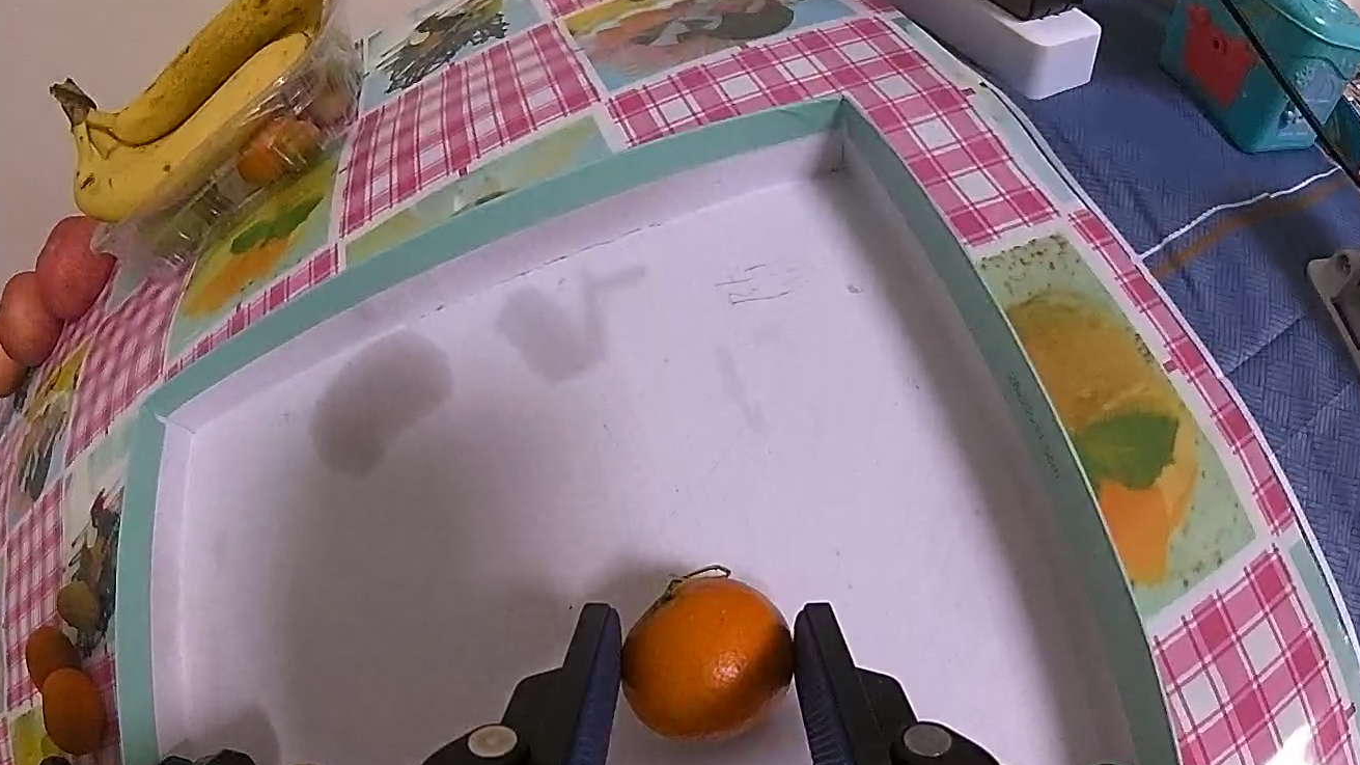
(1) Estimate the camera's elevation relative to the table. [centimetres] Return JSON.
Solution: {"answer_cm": 15.3}
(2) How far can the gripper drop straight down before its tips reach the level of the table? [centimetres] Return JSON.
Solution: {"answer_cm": 2.1}
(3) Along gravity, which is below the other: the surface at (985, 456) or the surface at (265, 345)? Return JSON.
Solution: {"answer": "surface at (985, 456)"}
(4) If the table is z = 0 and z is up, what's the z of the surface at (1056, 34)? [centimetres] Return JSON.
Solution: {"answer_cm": 2.3}
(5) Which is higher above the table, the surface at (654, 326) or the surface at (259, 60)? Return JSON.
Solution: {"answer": "surface at (259, 60)"}
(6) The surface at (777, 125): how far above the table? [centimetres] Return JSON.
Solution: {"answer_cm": 2.5}
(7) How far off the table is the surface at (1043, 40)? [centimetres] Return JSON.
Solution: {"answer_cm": 2.3}
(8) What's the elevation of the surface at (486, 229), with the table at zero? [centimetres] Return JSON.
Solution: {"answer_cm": 2.4}
